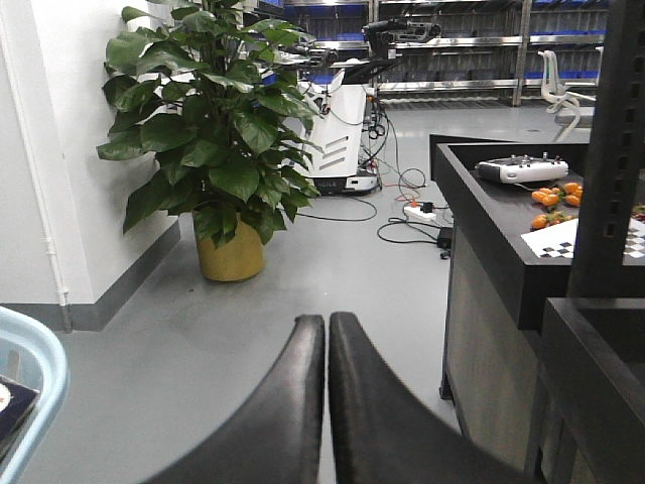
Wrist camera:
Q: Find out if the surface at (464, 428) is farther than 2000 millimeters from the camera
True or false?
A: false
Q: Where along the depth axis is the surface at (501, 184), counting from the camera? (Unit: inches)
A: Somewhere near 48.4 inches.
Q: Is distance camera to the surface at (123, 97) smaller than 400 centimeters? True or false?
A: true
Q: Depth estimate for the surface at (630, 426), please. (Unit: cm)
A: The depth is 41.8 centimeters.
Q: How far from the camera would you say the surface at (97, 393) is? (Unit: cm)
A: Estimated at 157.2 centimeters.
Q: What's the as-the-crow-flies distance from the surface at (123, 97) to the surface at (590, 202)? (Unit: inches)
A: About 64.6 inches.
